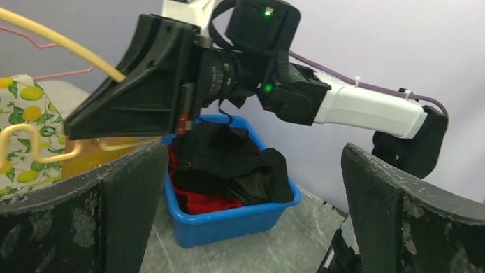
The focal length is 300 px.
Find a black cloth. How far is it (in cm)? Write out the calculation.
Location: (224, 169)
Edges: (172, 149), (287, 176)
Size in the image = sqrt((287 - 172)**2 + (176 - 149)**2) = 118 px
Real size ~ 27.9 cm
Depth = focal length * real size / size in the image = 300 * 27.9 / 118 = 70.9 cm
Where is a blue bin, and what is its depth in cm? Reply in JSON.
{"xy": [200, 229], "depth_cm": 62.2}
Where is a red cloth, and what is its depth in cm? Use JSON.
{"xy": [198, 204], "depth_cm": 59.6}
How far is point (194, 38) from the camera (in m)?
0.25
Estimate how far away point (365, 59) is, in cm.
81.3
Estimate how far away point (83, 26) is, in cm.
71.3
